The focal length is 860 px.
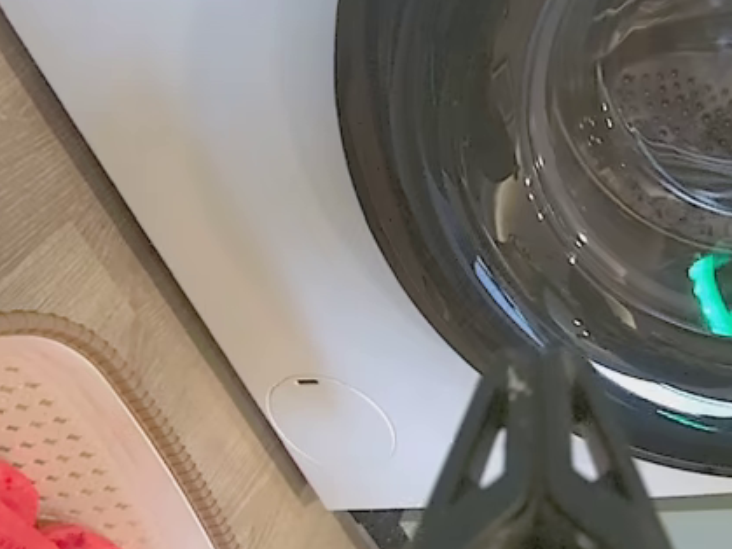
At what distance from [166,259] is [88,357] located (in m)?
0.223

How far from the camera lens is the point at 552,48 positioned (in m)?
0.460

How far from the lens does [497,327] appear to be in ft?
1.768

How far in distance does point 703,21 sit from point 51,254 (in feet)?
1.468

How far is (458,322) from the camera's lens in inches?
21.46

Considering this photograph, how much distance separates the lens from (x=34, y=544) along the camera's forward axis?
49.3 cm

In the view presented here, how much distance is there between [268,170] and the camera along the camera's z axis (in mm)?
580

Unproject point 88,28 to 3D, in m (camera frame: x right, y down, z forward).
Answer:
(-0.164, -0.150, 0.567)

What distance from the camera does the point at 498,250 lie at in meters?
0.516

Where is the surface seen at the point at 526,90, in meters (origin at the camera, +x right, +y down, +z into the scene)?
(0.088, -0.103, 0.471)

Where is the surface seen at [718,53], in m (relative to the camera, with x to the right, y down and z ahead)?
(0.194, -0.124, 0.449)

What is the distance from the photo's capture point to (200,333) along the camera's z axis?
734mm

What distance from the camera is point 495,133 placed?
0.483 m

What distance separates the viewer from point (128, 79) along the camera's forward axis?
57.9 cm
